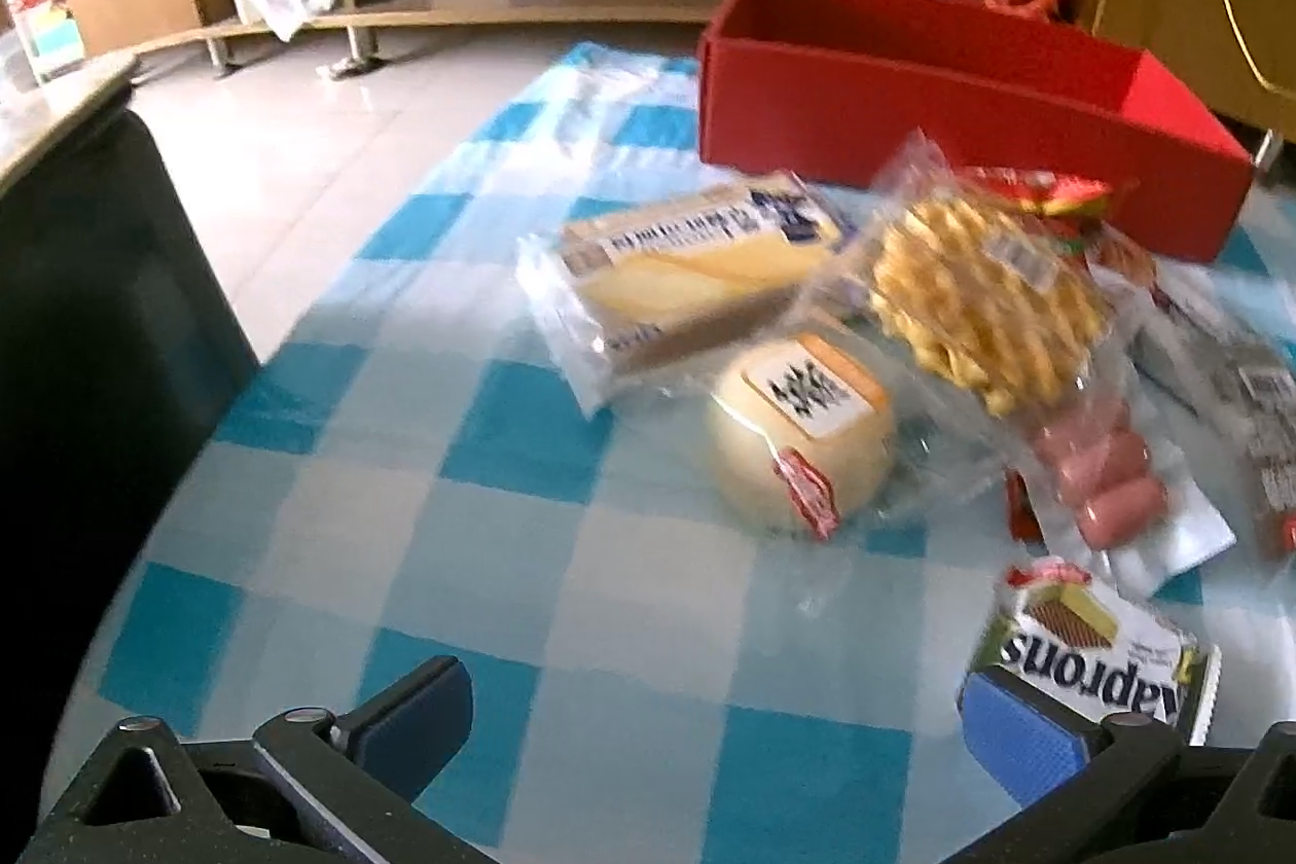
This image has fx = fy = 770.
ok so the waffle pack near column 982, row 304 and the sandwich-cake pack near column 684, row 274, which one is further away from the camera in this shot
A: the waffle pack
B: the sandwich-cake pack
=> B: the sandwich-cake pack
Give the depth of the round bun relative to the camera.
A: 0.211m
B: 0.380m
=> A: 0.211m
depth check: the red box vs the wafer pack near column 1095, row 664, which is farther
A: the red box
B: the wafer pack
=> A: the red box
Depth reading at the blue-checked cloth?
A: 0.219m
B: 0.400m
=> A: 0.219m
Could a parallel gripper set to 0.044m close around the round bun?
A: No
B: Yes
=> A: No
